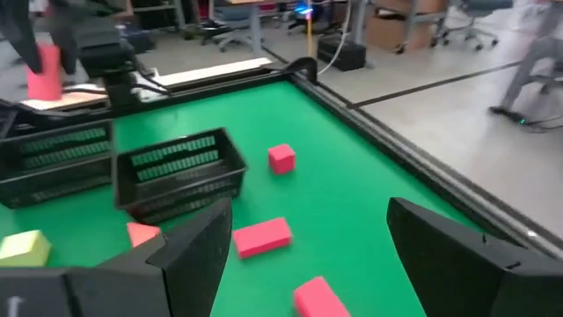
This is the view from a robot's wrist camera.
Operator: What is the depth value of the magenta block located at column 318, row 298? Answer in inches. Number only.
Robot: 9.4
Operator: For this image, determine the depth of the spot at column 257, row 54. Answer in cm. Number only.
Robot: 266.7
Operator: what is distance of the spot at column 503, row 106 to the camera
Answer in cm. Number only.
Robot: 215.6
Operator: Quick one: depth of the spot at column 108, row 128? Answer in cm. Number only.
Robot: 44.4
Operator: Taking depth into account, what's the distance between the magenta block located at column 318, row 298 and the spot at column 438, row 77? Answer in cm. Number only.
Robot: 296.6
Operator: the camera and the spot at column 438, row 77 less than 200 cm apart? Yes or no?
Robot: no
